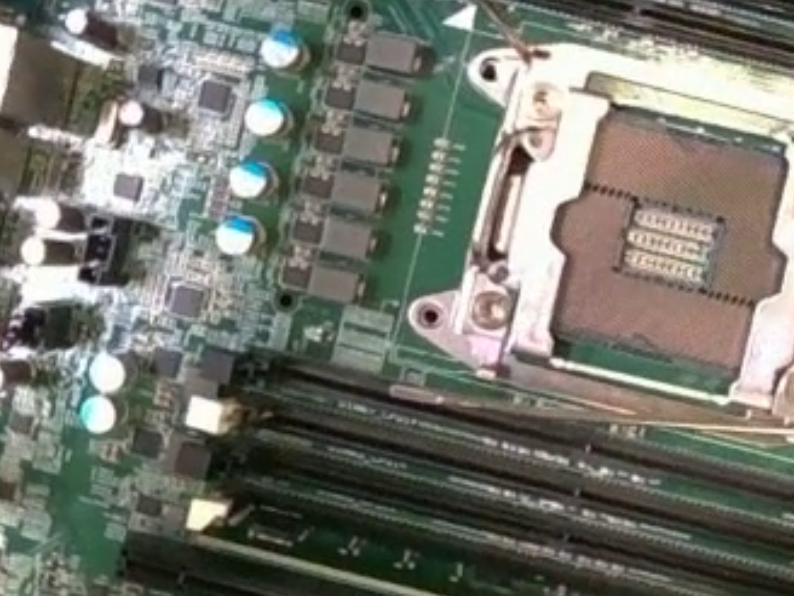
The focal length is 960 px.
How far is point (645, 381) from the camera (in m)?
0.208
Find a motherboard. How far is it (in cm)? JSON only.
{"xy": [511, 216], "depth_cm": 21.1}
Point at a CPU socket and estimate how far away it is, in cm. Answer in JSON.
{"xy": [671, 231], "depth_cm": 21.1}
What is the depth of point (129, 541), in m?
0.214
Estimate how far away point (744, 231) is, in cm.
21.0
